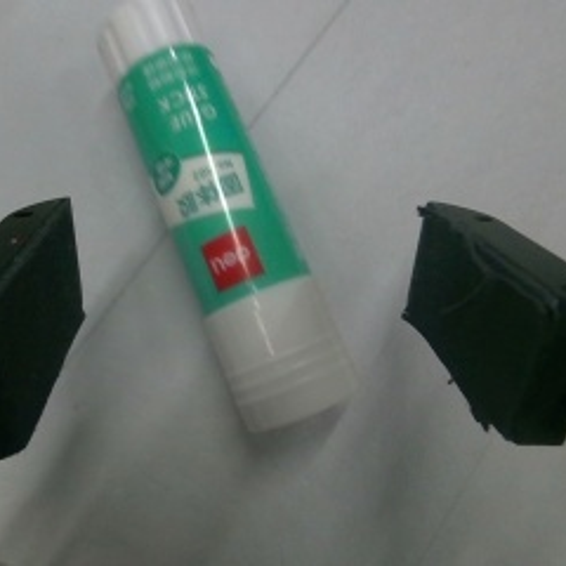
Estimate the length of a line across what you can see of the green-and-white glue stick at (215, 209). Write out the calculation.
Actual size ≈ 2.3 cm
Edges: (171, 229), (271, 186)
Apparent size = √((271 − 171)² + (229 − 186)²) = 109 px
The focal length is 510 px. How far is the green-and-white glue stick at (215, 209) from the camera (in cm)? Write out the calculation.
Distance from the camera = focal length × actual size / apparent size = 510 × 2.3 / 109 = 10.8 cm
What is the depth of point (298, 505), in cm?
11.6
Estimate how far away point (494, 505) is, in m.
0.118
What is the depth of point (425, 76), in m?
0.137
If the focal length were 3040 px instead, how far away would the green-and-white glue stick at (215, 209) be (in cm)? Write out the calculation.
Distance from the camera = focal length × actual size / apparent size = 3040 × 2.3 / 109 = 64.1 cm
